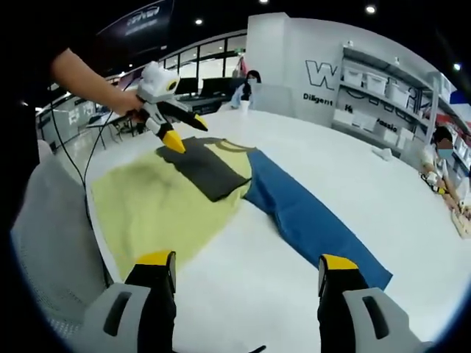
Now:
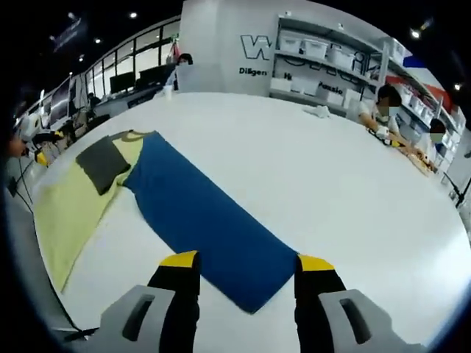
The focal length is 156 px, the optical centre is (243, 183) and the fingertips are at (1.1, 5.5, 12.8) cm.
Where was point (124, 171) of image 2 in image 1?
[243, 185]
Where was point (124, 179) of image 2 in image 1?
[245, 192]
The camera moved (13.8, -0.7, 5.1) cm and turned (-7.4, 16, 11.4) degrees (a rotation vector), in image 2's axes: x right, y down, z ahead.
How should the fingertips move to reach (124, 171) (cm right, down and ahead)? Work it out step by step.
Same point in image 1: (243, 185)
Lens distortion: too large to triangulate
Estimated depth ~ 22.7 cm
Right of the camera ~ -22.1 cm
Down from the camera ~ -2.2 cm
From the fingertips = (right, down, depth) - fingertips = (-22.1, -2.2, 22.7) - (1.1, 5.5, 12.8) = (-23.2, -7.7, 9.9) cm
Would closing now pinch that exact spot? no
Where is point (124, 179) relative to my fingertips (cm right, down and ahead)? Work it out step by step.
Same point in image 1: (245, 192)
Lens distortion: too large to triangulate
Estimated depth ~ 21.9 cm
Right of the camera ~ -21.3 cm
Down from the camera ~ -0.8 cm
From the fingertips = (right, down, depth) - fingertips = (-21.3, -0.8, 21.9) - (1.1, 5.5, 12.8) = (-22.4, -6.3, 9.1) cm
Would closing now pinch that exact spot? no
